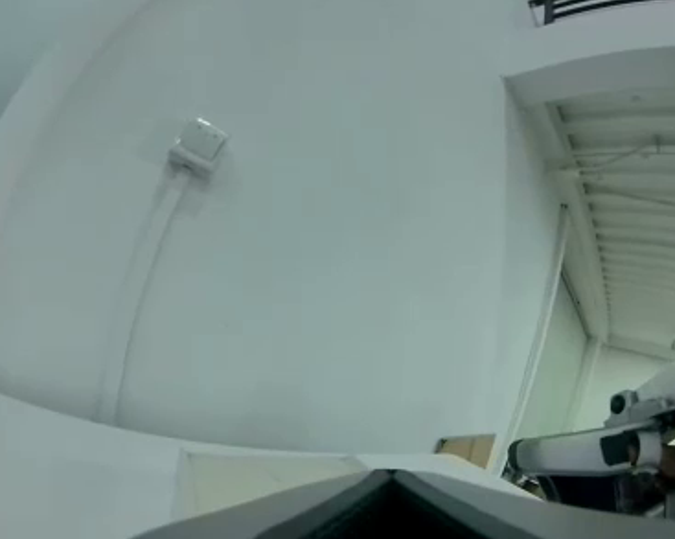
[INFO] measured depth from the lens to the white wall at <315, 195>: 0.654 meters.
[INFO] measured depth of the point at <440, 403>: 0.924 meters.
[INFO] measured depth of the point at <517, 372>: 1.358 meters.
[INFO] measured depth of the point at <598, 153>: 1.416 meters.
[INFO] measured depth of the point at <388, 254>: 0.772 meters.
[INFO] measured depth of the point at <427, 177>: 0.858 meters.
